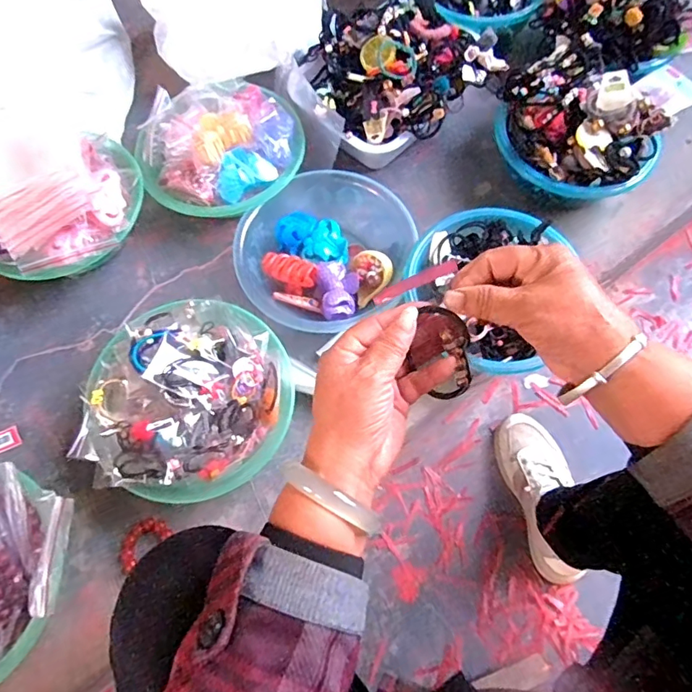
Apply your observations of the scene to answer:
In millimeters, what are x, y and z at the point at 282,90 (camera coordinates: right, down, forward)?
(-97, -391, 756)

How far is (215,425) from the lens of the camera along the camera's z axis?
55.8cm

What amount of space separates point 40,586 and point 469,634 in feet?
1.818

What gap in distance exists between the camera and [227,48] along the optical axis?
2.649ft

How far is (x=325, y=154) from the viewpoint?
0.754 metres

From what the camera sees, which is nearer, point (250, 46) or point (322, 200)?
point (322, 200)

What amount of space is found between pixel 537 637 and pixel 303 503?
59.5cm

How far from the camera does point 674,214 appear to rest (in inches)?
29.39

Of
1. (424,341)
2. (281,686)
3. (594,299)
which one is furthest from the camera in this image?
(424,341)

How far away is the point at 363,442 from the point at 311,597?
0.091 m

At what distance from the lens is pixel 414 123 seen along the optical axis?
2.309 ft

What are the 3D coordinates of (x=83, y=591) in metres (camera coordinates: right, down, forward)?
(-0.303, 0.284, 0.570)

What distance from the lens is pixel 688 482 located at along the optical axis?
0.911 feet

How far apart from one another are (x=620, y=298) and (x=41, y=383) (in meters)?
0.952

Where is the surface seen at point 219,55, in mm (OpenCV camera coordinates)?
(-205, -470, 799)

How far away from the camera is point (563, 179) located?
2.195 feet

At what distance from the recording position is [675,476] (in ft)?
0.928

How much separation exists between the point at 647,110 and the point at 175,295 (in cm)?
69.9

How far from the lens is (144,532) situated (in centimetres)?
58.9

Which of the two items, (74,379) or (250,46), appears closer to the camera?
(74,379)

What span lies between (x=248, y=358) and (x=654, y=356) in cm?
42.0

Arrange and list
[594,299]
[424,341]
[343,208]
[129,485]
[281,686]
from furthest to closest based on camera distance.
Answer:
1. [343,208]
2. [129,485]
3. [424,341]
4. [594,299]
5. [281,686]

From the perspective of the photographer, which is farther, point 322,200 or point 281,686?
point 322,200
